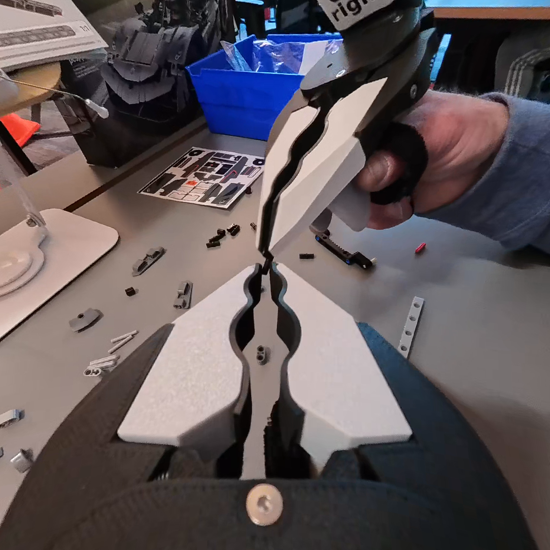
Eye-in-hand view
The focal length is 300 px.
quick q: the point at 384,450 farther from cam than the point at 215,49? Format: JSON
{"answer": false}
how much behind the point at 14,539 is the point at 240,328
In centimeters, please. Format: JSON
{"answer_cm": 5}
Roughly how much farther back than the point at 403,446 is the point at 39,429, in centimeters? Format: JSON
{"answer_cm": 16}
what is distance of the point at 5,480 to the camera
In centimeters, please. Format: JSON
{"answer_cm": 20}
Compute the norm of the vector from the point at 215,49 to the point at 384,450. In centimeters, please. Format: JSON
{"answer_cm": 75}
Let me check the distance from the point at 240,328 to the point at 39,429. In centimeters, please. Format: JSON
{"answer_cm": 24}
